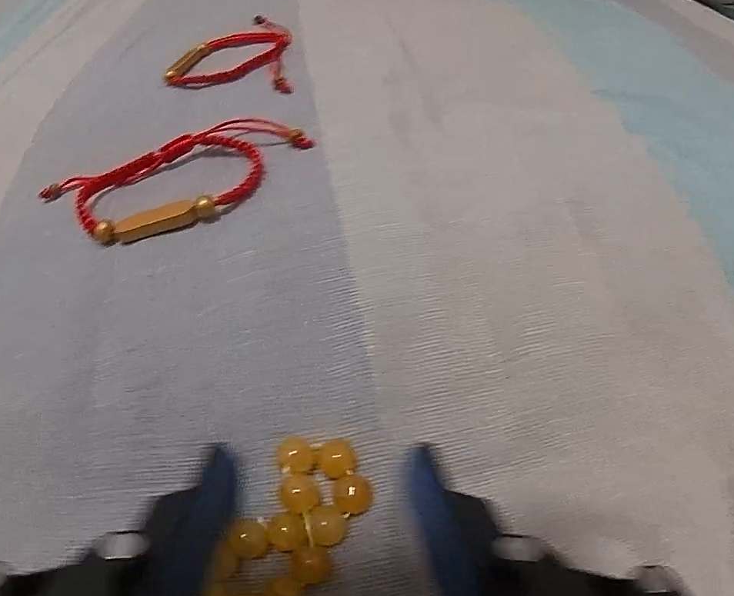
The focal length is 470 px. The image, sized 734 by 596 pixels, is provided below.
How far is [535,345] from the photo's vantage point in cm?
12.8

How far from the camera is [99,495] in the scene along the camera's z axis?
101mm

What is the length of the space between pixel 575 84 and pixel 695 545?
0.721ft

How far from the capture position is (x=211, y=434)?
4.41 inches

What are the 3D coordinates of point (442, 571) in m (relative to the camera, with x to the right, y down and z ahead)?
(0.016, 0.053, 0.082)

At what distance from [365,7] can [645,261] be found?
25.5 cm

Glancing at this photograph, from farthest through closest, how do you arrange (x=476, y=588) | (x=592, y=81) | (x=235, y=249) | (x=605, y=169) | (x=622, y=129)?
(x=592, y=81)
(x=622, y=129)
(x=605, y=169)
(x=235, y=249)
(x=476, y=588)

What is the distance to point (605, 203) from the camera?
0.162 meters

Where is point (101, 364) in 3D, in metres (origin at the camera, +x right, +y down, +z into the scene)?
(-0.077, 0.018, 0.122)

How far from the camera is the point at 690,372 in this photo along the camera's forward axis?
122 millimetres

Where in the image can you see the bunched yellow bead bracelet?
[291,533]

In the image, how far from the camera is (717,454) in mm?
107

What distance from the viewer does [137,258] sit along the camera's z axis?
145 millimetres

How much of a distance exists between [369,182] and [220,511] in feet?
0.388

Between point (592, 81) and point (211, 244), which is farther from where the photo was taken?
point (592, 81)

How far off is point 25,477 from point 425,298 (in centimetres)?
12.8

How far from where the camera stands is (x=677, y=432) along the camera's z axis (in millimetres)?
112

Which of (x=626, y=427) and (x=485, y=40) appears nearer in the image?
(x=626, y=427)
